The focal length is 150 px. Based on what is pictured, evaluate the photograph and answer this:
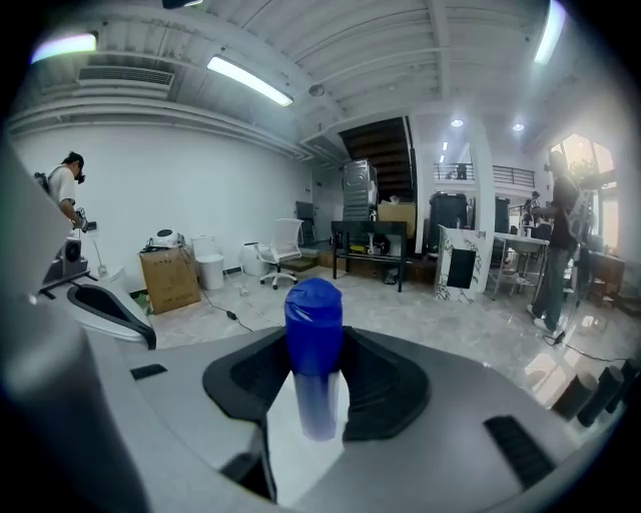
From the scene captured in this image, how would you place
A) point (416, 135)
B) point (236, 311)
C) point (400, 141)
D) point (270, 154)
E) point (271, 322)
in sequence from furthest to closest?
point (270, 154) → point (400, 141) → point (416, 135) → point (236, 311) → point (271, 322)

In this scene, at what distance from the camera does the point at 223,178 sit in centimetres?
223.9

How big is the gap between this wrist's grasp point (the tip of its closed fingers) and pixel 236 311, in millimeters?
1646

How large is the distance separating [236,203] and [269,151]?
1.448m

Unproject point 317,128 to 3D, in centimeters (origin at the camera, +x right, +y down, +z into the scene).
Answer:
(-7.8, -262.9, 268.9)

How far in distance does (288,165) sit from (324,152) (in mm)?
937

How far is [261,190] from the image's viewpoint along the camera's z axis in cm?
291.3

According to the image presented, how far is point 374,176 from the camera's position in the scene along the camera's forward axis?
8.643 ft

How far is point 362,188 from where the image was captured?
2543mm

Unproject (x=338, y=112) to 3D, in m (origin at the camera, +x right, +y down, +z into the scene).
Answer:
(0.277, -2.360, 2.006)

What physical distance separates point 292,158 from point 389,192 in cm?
267.1

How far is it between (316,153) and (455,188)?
658.8 cm

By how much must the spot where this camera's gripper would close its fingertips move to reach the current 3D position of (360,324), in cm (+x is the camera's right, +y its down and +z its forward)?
(33.3, 55.8, 108.6)

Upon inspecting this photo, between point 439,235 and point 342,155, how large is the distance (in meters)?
3.208

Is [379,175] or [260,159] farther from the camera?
[379,175]

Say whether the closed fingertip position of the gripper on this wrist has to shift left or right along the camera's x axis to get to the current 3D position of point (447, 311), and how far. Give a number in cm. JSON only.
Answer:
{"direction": "right", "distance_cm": 128.9}

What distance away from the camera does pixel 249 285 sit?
6.840 ft

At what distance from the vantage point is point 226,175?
2.272 meters

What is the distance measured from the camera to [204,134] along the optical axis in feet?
5.824

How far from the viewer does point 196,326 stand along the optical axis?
1.069 m

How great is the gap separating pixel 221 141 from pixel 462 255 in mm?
3950

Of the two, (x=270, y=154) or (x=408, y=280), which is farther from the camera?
(x=270, y=154)

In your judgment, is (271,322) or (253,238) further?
(253,238)

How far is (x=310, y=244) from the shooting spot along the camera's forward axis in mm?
3921

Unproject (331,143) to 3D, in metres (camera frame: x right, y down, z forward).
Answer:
(0.215, -2.494, 3.033)

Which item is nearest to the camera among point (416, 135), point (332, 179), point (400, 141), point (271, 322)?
point (271, 322)

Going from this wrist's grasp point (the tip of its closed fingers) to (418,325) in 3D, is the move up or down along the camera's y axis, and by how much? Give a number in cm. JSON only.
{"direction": "down", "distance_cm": 57.4}
